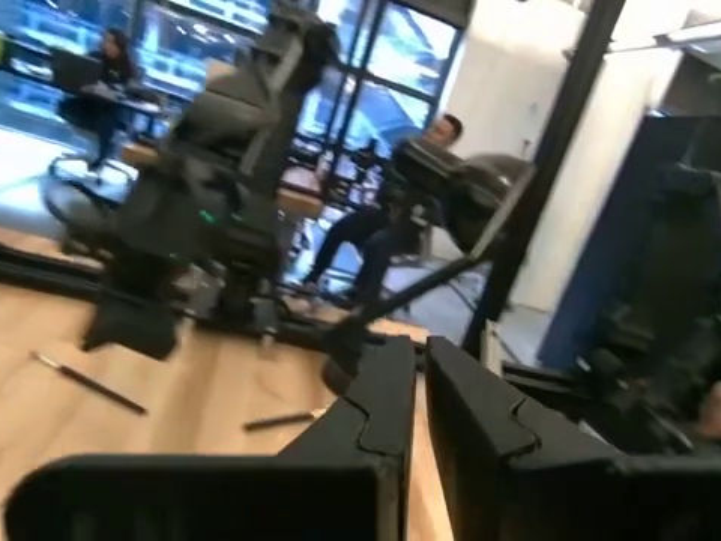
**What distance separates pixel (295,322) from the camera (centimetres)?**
~71.7 centimetres.

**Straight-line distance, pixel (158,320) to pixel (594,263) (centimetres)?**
~290.6 centimetres.

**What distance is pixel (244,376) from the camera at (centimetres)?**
~57.6 centimetres.

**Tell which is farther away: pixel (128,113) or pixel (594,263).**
Pixel (128,113).

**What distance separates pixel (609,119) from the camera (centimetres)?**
~367.9 centimetres.

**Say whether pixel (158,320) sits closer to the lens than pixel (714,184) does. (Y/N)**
Y.

